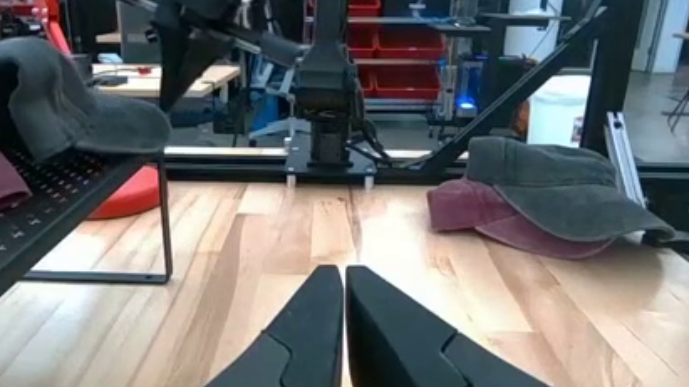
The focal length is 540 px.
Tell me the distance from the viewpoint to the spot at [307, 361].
6.6 cm
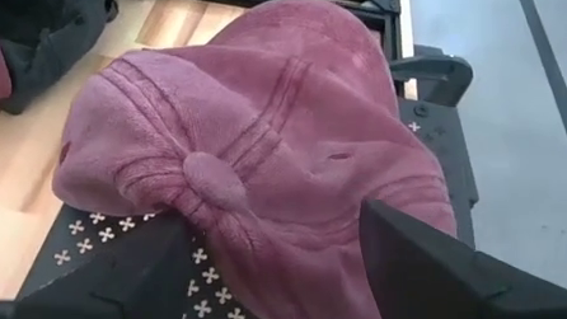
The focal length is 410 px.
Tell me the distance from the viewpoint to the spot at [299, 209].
12.8 cm
